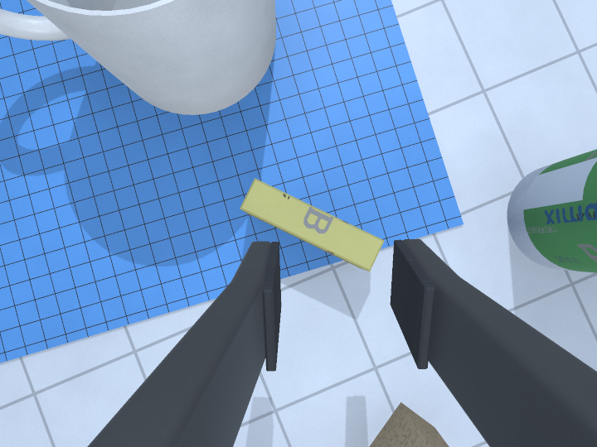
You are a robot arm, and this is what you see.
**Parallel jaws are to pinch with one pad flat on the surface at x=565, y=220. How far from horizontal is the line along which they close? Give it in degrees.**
around 0°

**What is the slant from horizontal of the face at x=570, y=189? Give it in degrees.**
around 90°

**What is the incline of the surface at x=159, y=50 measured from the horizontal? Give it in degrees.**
around 89°

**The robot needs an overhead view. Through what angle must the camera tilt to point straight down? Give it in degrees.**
around 3°

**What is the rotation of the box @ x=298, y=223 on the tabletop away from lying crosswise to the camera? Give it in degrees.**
around 26°

